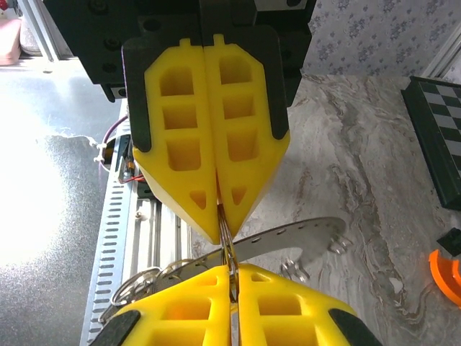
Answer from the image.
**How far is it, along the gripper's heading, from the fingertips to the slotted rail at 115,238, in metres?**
0.257 metres

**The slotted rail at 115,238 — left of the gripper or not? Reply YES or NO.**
YES

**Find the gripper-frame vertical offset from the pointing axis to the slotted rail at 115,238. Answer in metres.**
down by 0.185 metres

